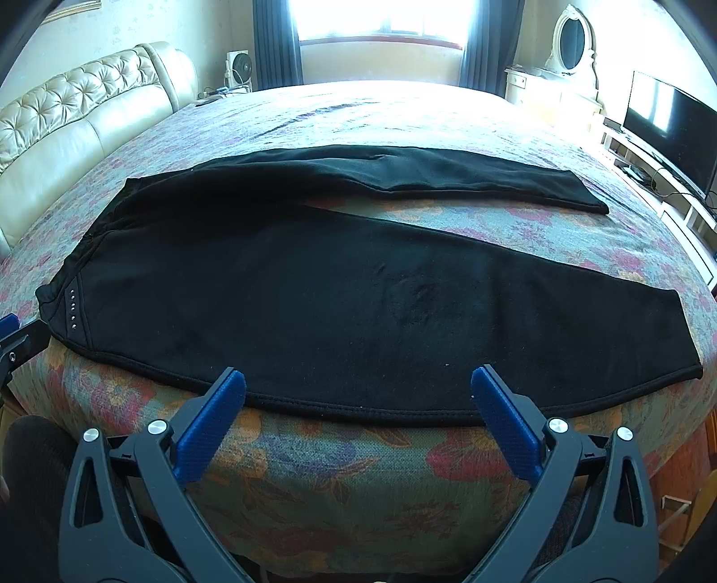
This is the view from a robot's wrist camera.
<question>The surface at (208,77) nearer to the lens than the surface at (349,438)? Answer yes or no.</question>
<answer>No.</answer>
<question>Of the two, the surface at (149,328) and the surface at (204,231), which is closest to the camera?</question>
<answer>The surface at (149,328).</answer>
<question>What's the camera depth reading for the surface at (569,243), in cm? Say it as you would aloud.</question>
<answer>Twenty-four centimetres.</answer>
<question>Please tell me the depth of the surface at (570,334) as seen from the camera. (Unit: cm) Say it as you would aloud.</question>
<answer>Sixteen centimetres.</answer>
<question>Tell me how far into the scene the surface at (339,283) sits, measured from the camera. (Unit: cm) Say it as you would aloud.</question>
<answer>Twenty centimetres.</answer>
